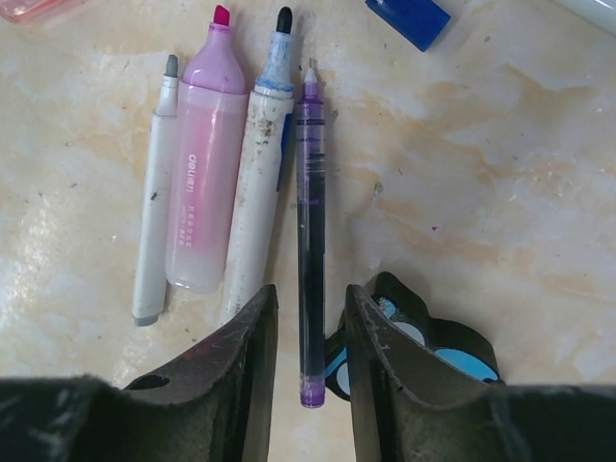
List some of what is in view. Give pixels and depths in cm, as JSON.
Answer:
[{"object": "white marker", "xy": [261, 186], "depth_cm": 15.5}, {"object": "purple pen", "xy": [310, 166], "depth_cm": 15.4}, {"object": "thin white pen", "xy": [156, 186], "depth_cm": 16.7}, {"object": "pink highlighter", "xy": [200, 177], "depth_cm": 16.0}]

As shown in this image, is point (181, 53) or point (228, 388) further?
point (181, 53)

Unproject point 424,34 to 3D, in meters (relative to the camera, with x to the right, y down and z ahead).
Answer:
(0.034, -0.057, 0.127)

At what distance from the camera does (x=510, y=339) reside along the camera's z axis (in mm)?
169

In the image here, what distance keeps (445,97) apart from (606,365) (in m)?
0.118

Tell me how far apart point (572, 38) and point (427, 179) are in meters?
0.060

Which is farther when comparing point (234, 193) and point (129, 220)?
point (129, 220)

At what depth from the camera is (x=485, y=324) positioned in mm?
169

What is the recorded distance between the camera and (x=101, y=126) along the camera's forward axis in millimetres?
176

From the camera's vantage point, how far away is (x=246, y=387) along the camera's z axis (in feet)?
0.258

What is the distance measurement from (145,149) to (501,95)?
0.130m

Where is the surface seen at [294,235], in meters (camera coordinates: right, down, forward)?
(-0.005, 0.002, 0.174)

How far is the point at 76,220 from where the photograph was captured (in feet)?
0.641

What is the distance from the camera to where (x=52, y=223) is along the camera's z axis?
199 mm

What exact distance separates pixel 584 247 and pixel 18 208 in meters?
0.229

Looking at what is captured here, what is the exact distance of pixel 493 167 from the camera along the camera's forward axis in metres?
0.148

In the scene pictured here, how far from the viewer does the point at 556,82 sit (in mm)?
135

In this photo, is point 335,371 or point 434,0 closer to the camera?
point 434,0
